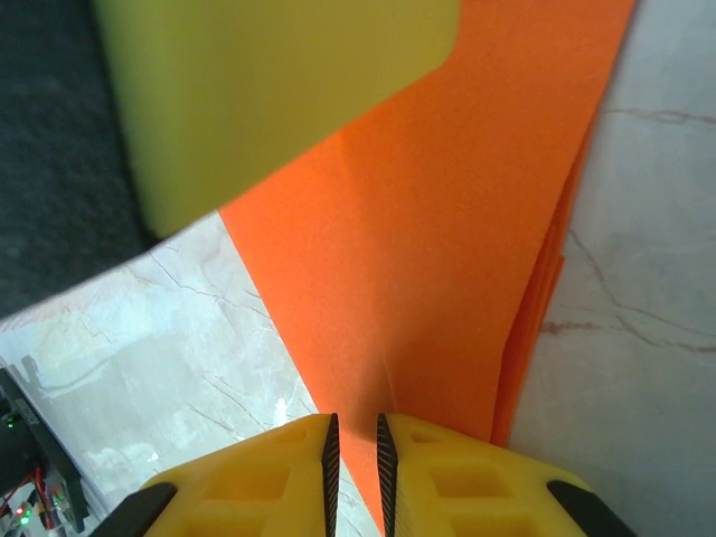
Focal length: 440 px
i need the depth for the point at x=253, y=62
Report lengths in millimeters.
Around 26 millimeters.

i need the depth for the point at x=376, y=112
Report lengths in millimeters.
Around 72 millimeters.

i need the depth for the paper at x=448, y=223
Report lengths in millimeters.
Around 70 millimeters.

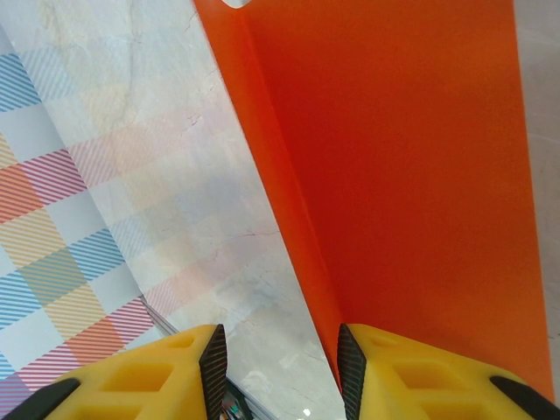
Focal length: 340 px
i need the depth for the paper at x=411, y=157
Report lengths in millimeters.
Around 115 millimeters.

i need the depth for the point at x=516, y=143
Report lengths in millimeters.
Around 91 millimeters.

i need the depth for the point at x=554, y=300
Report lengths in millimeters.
Around 102 millimeters.

